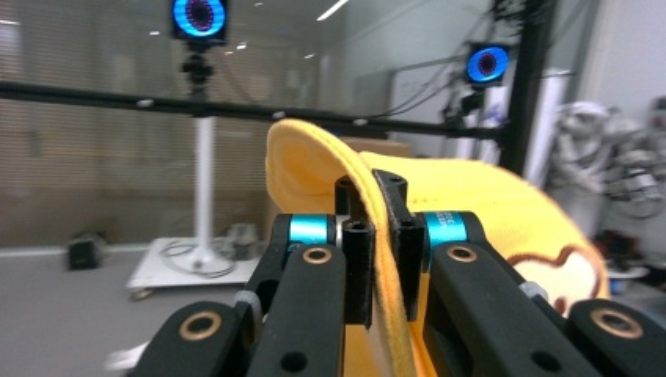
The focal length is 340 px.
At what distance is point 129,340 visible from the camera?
1.373 meters

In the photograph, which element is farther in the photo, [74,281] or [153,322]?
[74,281]

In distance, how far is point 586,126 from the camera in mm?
2410

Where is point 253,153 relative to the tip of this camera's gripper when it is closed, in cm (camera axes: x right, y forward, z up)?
(-53.6, 216.4, 23.8)

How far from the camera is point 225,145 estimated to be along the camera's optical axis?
2.213m

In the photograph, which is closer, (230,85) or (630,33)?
(230,85)

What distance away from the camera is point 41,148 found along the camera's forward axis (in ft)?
6.244

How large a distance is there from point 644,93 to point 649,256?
126.8 centimetres

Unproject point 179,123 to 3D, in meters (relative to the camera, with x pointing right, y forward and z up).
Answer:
(-0.947, 2.107, 0.400)

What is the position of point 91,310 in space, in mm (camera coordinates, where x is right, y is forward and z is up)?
(-1093, 1536, -555)

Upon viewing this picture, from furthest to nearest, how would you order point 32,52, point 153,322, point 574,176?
point 574,176, point 32,52, point 153,322

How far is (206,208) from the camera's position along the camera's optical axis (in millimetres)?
1970

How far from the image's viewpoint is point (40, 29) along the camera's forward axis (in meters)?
1.733

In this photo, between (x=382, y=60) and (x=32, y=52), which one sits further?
(x=382, y=60)

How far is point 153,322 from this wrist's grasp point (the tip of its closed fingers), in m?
1.697

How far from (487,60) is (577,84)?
2745 millimetres

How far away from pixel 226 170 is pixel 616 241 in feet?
9.613

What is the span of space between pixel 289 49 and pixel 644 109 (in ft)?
9.130

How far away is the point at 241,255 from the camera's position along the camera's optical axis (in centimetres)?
209.9

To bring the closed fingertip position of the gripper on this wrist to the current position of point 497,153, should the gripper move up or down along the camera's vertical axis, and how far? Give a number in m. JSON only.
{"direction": "up", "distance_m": 0.132}

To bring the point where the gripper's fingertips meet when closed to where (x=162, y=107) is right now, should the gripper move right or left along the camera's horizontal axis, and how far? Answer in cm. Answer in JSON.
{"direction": "left", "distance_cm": 44.2}

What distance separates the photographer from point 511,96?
116.2 centimetres

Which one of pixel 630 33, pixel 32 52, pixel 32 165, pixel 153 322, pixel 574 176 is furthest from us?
pixel 630 33

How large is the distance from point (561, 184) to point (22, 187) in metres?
3.463

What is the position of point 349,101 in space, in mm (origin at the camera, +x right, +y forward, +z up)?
(114, 2362, 598)

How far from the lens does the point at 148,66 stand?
1928mm

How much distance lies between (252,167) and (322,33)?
984mm
